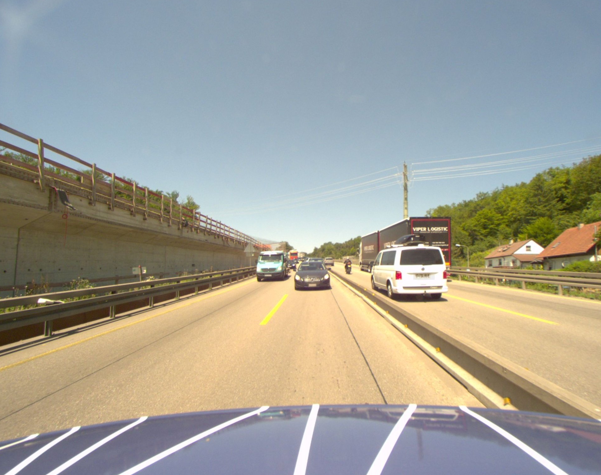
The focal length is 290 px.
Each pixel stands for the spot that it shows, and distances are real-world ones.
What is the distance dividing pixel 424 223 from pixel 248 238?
29764 millimetres

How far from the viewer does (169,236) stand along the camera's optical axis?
61.4 ft

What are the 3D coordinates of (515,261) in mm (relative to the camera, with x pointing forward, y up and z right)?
(50362, -4420, 39706)

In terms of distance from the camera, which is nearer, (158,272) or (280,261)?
(158,272)

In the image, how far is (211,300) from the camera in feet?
41.5

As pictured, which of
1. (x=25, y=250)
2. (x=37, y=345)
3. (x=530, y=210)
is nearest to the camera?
(x=37, y=345)

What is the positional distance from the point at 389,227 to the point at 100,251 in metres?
18.0

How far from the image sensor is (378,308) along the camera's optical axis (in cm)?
791

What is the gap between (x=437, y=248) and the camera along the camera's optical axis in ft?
27.2

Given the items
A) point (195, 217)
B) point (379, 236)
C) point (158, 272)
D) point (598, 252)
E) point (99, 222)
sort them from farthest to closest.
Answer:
point (598, 252)
point (379, 236)
point (195, 217)
point (158, 272)
point (99, 222)

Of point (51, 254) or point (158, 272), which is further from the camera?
point (158, 272)

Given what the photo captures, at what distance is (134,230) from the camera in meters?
15.2

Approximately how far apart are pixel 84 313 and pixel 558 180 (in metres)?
103

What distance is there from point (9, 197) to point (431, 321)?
499 inches

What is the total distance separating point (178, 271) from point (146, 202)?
7658mm

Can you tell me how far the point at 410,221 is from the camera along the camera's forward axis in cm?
1719

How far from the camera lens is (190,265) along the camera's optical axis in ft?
79.5

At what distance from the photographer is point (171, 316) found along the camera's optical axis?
917 cm

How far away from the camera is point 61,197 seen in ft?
34.5

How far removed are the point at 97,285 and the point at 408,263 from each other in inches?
466

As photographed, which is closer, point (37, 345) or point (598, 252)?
point (37, 345)

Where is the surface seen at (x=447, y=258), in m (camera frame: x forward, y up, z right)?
(8.12, -0.62, 4.32)

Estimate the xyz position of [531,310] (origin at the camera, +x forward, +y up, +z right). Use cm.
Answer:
(808, -220, 696)
